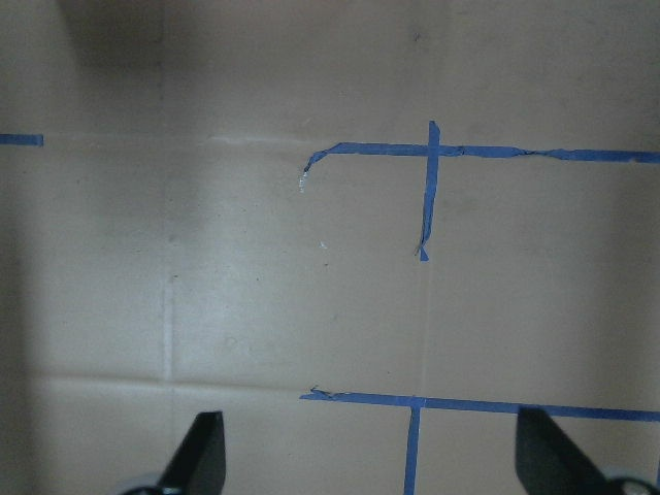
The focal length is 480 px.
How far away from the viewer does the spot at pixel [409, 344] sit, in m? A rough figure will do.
0.46
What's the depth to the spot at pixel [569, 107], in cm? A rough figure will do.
42
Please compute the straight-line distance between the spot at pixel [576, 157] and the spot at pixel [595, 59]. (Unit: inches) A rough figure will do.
3
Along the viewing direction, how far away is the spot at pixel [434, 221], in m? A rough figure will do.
0.44
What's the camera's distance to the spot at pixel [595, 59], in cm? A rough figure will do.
42
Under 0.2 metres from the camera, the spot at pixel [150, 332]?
nope
